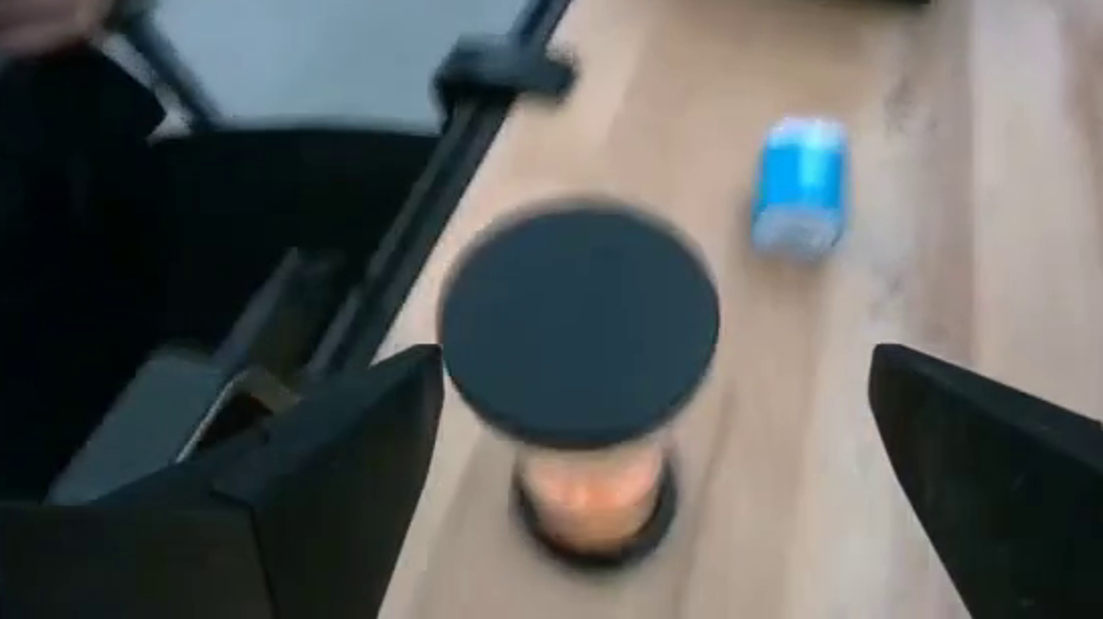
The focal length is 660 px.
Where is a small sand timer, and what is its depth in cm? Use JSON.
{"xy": [581, 302], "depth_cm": 10.6}
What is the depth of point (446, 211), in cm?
25.9
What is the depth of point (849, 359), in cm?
21.0
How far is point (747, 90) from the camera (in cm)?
28.7
